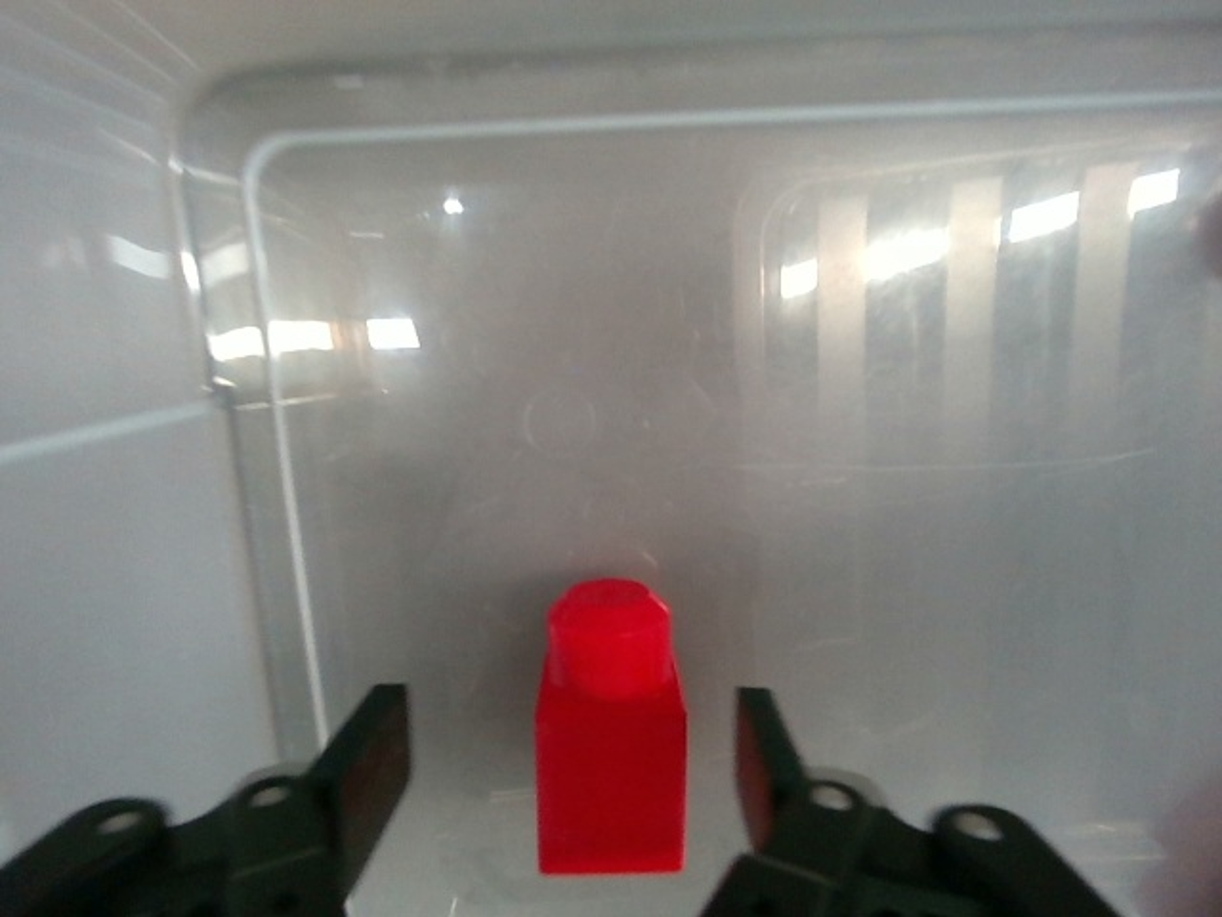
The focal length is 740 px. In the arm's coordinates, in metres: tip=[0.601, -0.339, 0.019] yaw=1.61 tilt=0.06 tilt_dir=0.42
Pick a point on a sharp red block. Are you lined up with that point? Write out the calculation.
Sharp red block: pixel (610, 755)
Spot straight below the gripper: (570, 746)
Gap right in the picture ≈ 0.008 m
Gap up in the picture ≈ 0.006 m
Picture right, in the arm's axes = (cos(yaw), sin(yaw)) = (cos(1.61), sin(1.61)) = (-0.039, 0.999)
Picture up, in the arm's axes = (-sin(yaw), cos(yaw)) = (-0.999, -0.039)
Move = gap right × picture right + gap up × picture up = 0.008 × (-0.039, 0.999) + 0.006 × (-0.999, -0.039) = (-0.006, 0.008) m
Goal = tip + move = (0.601, -0.339) + (-0.006, 0.008) = (0.595, -0.331) m
Distance to move = √((-0.006)² + 0.008²) = 0.010 m
Lined up (within 0.02 m)? 0.010 < 0.02, so yes
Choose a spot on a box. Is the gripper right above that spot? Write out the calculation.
Box: pixel (270, 383)
Spot straight below the gripper: (570, 746)
Gap right in the picture ≈ -0.069 m
Gap up in the picture ≈ 0.082 m
Picture right, in the arm's axes = (cos(yaw), sin(yaw)) = (cos(1.61), sin(1.61)) = (-0.039, 0.999)
Picture up, in the arm's axes = (-sin(yaw), cos(yaw)) = (-0.999, -0.039)
Move = gap right × picture right + gap up × picture up = -0.069 × (-0.039, 0.999) + 0.082 × (-0.999, -0.039) = (-0.079, -0.072) m
Goal = tip + move = (0.601, -0.339) + (-0.079, -0.072) = (0.522, -0.411) m
Distance to move = √((-0.079)² + (-0.072)²) = 0.107 m
Lined up (within 0.02 m)? 0.107 ≥ 0.02, so no
